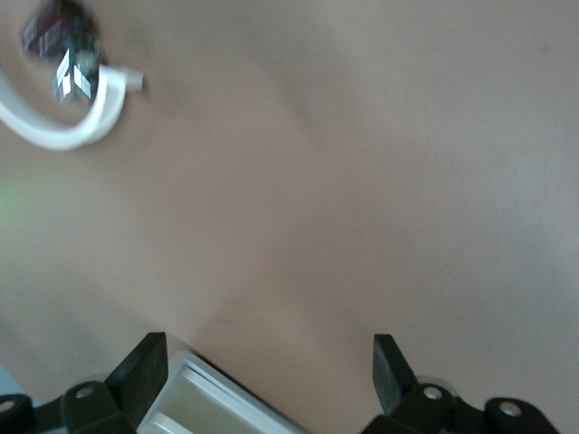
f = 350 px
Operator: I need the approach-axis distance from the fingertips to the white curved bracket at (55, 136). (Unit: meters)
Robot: 0.188 meters
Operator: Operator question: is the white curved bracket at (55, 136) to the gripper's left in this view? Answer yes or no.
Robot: yes
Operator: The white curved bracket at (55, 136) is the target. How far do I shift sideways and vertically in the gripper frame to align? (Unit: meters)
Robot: left by 0.222 meters, up by 0.129 meters
